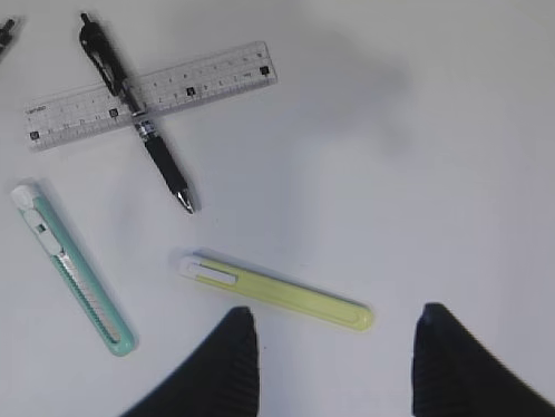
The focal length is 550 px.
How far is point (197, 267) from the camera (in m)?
0.350
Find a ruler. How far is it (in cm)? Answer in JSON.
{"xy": [61, 118], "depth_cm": 34.8}
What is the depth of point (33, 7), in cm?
36.5
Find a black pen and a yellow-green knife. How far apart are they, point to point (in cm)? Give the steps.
Black pen: pixel (94, 40), depth ~ 35.4 cm
Yellow-green knife: pixel (257, 285), depth ~ 35.2 cm
Gap in the image plane ~ 18.9 cm
Depth gap = 35.4 - 35.2 = 0.2 cm
Distance = sqrt(gap in the image plane**2 + depth gap**2) = sqrt(18.9**2 + 0.2**2) = 18.9 cm
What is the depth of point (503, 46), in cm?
35.9
